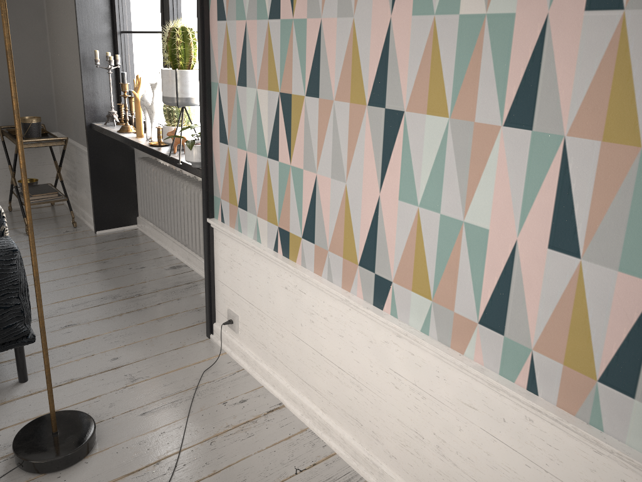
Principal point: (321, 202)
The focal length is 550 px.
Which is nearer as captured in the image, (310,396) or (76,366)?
(310,396)

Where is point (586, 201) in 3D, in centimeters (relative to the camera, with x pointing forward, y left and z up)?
(112, -53, 0)

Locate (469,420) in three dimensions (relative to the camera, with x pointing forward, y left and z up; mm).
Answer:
(1445, -388, -567)

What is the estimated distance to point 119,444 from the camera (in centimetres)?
193

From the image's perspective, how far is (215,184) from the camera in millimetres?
2423

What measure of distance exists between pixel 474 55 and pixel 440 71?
0.11 metres

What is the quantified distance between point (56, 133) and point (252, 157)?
10.0 feet

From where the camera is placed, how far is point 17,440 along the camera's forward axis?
1.85 m

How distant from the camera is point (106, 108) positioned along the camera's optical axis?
382 centimetres

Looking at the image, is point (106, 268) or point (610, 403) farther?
point (106, 268)

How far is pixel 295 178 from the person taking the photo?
193 centimetres

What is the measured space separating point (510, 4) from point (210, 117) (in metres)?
1.46

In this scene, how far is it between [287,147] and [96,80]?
2.36m

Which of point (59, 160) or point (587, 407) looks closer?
point (587, 407)

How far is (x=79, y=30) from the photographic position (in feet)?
11.8

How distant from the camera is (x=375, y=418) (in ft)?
5.78

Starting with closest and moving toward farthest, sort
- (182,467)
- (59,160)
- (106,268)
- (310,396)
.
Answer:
(182,467), (310,396), (106,268), (59,160)

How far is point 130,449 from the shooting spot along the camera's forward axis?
1907 millimetres

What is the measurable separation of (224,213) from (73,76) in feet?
7.48

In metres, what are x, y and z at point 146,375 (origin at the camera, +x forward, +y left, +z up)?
(2.33, 0.73, -0.72)

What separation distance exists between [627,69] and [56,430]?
1980mm

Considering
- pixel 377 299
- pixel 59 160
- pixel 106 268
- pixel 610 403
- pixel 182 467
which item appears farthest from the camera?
pixel 59 160

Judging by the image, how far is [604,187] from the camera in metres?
1.09
